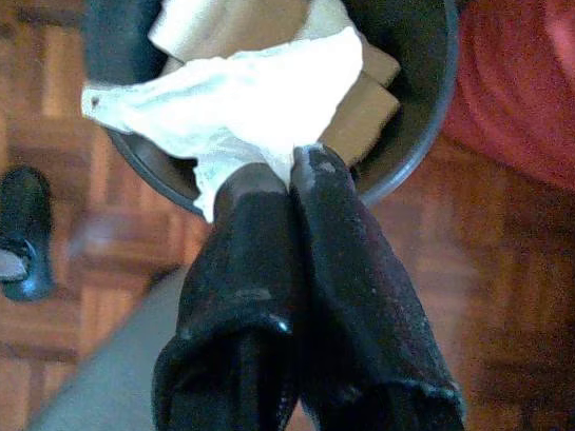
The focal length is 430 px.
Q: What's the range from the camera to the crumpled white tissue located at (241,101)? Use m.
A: 0.089 metres
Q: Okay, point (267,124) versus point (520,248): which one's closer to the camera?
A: point (267,124)
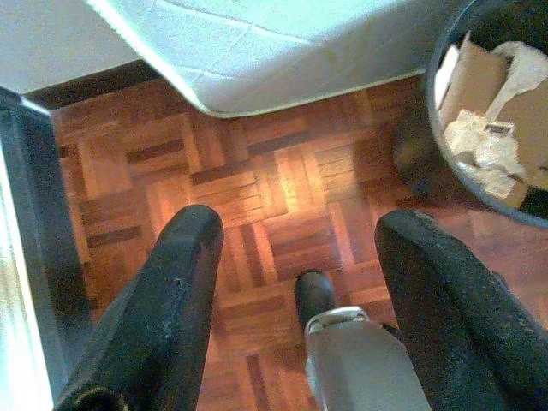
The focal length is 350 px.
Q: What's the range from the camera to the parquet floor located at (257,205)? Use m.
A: 0.662 metres
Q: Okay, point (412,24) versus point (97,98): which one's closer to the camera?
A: point (412,24)
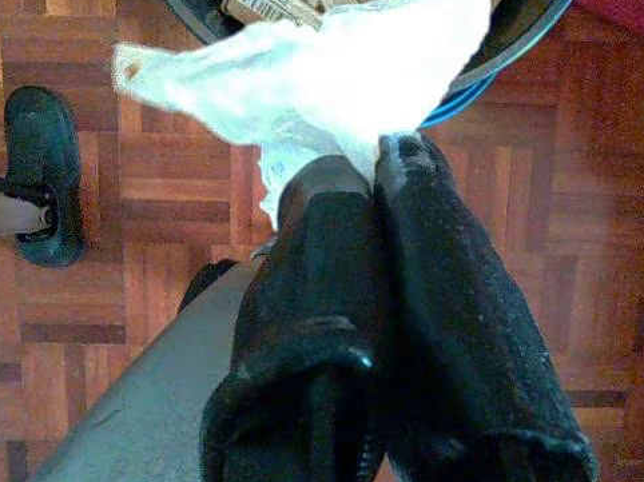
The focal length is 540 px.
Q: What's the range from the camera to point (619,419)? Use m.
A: 0.699 metres
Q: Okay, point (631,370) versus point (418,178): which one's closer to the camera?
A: point (418,178)
